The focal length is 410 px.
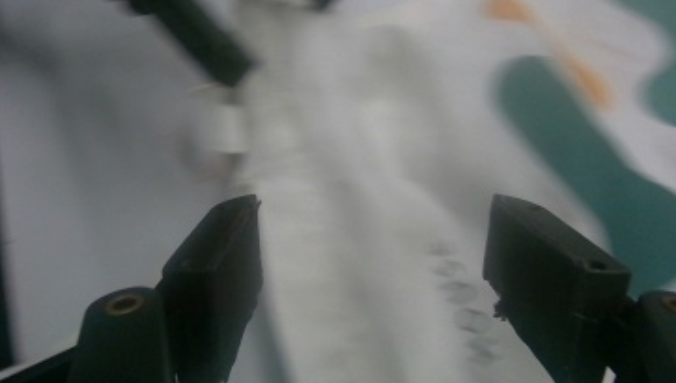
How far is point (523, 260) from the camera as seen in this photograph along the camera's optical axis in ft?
0.277

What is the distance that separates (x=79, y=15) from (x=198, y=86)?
0.130 meters

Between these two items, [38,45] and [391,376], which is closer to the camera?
[391,376]

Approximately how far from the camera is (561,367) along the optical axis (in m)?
0.073

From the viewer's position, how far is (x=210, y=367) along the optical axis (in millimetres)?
71

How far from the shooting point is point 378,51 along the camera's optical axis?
0.784 feet

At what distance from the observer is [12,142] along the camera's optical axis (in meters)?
0.233

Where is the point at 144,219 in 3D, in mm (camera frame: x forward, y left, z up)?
(207, 99, -14)

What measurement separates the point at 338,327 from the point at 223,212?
8.6 centimetres

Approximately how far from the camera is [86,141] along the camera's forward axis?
23.7cm

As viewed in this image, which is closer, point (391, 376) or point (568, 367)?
point (568, 367)

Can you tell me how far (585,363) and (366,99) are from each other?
174 mm

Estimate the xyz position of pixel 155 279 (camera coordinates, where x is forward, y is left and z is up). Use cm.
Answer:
(18.7, 8.5, -4.1)

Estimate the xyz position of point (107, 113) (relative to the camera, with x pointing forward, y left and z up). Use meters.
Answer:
(0.253, 0.144, 0.049)

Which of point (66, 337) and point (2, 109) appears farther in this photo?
point (2, 109)

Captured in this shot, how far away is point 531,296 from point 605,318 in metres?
0.015

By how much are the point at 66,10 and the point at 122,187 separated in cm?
19.4

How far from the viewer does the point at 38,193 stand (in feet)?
0.699

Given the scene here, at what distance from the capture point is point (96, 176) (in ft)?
0.728

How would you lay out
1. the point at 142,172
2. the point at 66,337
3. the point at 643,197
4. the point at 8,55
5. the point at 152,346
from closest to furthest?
the point at 152,346 → the point at 66,337 → the point at 643,197 → the point at 142,172 → the point at 8,55

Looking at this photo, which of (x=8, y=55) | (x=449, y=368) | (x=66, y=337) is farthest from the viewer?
(x=8, y=55)

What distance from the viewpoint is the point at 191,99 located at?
26.6 cm

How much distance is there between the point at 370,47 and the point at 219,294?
0.201 m
